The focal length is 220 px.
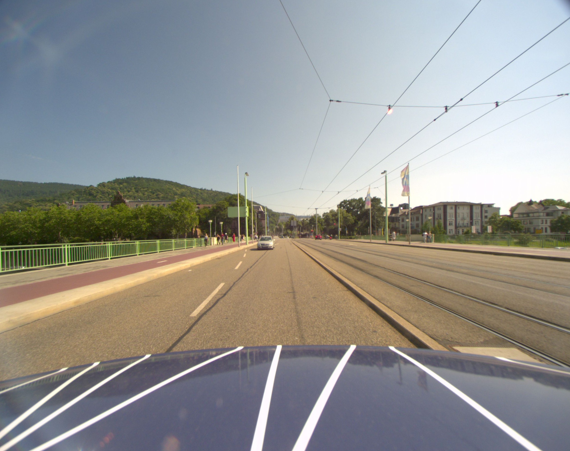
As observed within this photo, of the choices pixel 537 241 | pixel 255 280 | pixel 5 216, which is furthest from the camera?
pixel 5 216

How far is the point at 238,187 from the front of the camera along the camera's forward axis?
26718mm

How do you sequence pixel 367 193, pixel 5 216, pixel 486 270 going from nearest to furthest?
pixel 486 270 < pixel 367 193 < pixel 5 216

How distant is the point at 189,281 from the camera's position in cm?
808

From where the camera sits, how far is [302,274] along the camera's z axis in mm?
9023

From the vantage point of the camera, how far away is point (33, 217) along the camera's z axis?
6670cm

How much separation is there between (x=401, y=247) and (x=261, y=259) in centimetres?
1931

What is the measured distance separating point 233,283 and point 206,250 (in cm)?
1475

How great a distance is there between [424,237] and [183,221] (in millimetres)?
70805

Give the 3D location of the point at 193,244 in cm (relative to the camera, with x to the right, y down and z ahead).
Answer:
(-1031, 213, 2422)

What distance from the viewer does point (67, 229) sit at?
6842 cm

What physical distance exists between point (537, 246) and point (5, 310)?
29.1m

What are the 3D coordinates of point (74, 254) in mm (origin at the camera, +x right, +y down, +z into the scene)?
(-10276, 1397, 10322)

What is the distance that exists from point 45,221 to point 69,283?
90572 mm

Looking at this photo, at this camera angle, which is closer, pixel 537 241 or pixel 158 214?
pixel 537 241

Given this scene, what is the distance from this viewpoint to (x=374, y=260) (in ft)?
40.1

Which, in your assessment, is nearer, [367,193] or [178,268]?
[178,268]

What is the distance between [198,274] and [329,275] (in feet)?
18.7

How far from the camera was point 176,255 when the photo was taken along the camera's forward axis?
16.1 meters

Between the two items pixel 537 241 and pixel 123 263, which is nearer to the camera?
pixel 123 263

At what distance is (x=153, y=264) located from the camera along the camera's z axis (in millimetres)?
11570

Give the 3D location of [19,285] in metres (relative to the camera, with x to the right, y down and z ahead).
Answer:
(-8.45, 1.91, 6.65)

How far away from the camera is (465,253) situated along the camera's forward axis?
17.9m
